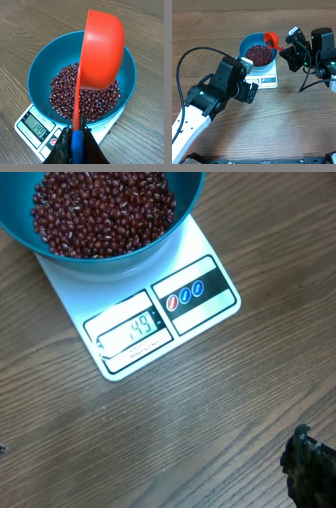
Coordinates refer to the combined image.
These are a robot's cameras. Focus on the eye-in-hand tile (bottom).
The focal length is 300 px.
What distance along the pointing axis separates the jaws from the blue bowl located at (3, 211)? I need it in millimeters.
The blue bowl located at (3, 211) is 175 millimeters ahead.
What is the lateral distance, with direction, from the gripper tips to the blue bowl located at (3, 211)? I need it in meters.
It comes to 0.107 meters to the left.
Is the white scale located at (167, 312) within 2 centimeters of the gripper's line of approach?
No
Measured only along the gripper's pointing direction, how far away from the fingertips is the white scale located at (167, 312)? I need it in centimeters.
20.2 centimeters or so.
